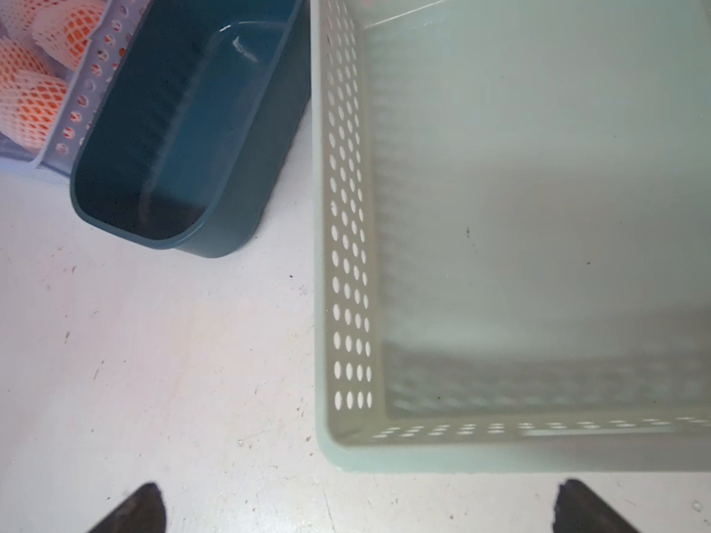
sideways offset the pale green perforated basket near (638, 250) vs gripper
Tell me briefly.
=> Maybe 167 mm to the right.
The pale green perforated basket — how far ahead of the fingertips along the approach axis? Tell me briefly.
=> 167 mm forward.
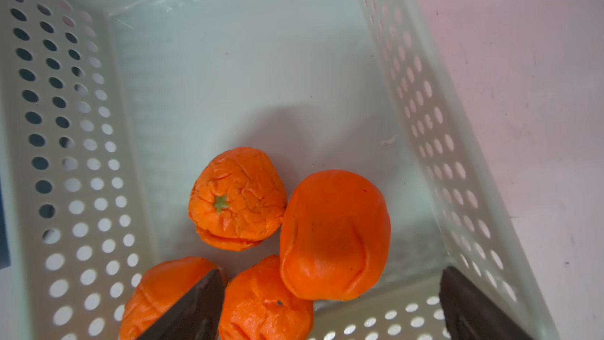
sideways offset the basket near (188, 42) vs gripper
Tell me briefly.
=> Maybe 139 mm to the left.
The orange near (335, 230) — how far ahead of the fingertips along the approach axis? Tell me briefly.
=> 35 mm forward.
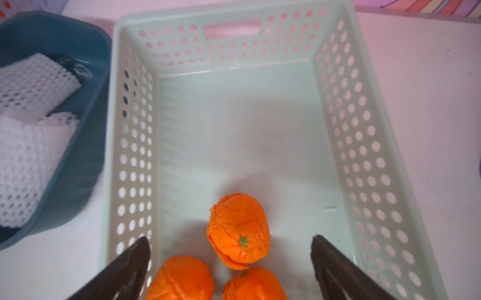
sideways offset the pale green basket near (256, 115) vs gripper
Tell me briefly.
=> Maybe 32 mm to the right.
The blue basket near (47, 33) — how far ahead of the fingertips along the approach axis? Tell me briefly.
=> 215 mm forward.
